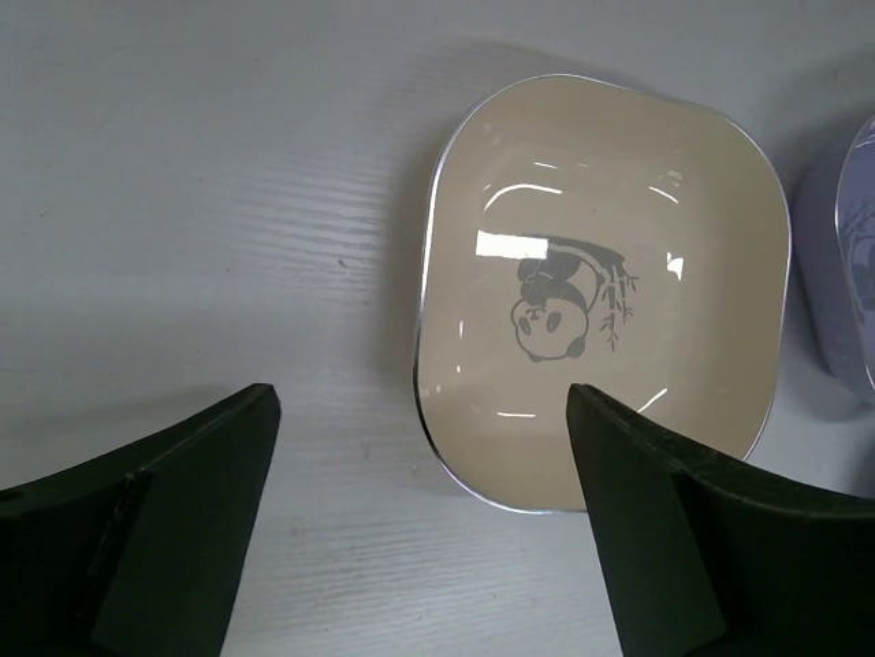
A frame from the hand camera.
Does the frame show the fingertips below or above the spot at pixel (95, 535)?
above
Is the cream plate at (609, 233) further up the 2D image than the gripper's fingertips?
yes
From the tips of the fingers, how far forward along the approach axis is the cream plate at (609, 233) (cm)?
8.2 centimeters
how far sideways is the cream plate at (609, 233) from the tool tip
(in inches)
right: 2.8 inches
